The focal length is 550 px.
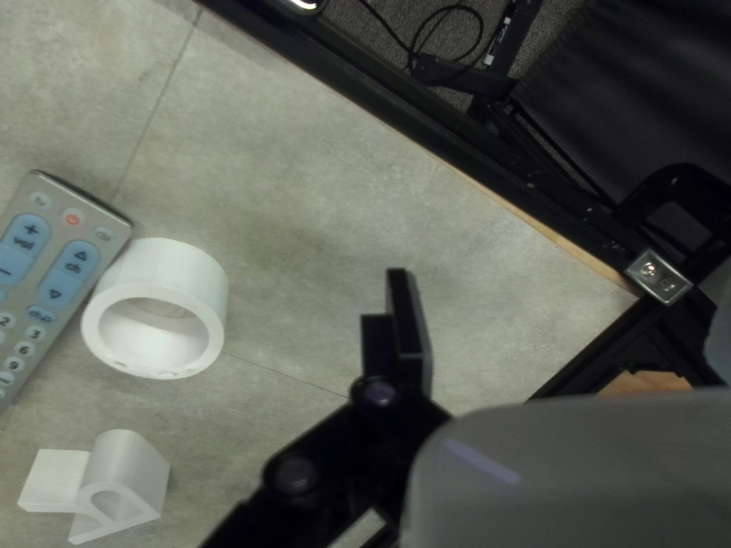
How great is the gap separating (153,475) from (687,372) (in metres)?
0.333

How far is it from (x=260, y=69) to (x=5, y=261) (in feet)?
0.477

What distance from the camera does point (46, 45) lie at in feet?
0.719

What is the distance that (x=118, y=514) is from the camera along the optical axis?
34.4cm

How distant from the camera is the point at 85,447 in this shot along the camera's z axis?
1.184 feet

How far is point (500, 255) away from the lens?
309mm

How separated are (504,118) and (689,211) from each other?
2.395ft

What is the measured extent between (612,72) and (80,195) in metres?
0.898

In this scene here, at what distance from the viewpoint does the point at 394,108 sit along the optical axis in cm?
25.2

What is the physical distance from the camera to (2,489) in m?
0.377

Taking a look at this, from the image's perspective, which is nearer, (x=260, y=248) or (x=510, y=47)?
(x=260, y=248)

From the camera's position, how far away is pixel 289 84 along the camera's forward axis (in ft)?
0.788

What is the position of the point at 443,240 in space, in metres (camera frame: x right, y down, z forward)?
(0.043, -0.018, 0.299)

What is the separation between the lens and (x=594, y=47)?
964 mm

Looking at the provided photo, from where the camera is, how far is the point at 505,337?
348mm

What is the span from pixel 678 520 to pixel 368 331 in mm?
78

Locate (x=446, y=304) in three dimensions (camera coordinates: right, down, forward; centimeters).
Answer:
(4.8, 1.8, 32.6)

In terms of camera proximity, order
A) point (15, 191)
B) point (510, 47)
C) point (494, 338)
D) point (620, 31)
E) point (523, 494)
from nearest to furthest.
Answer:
1. point (523, 494)
2. point (15, 191)
3. point (494, 338)
4. point (620, 31)
5. point (510, 47)

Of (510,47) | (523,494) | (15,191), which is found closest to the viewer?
(523,494)

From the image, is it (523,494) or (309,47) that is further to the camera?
(309,47)

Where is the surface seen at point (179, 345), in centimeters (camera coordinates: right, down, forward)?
(-9.7, 3.7, 28.5)

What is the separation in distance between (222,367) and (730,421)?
29.3cm

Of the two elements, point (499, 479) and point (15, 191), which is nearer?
point (499, 479)
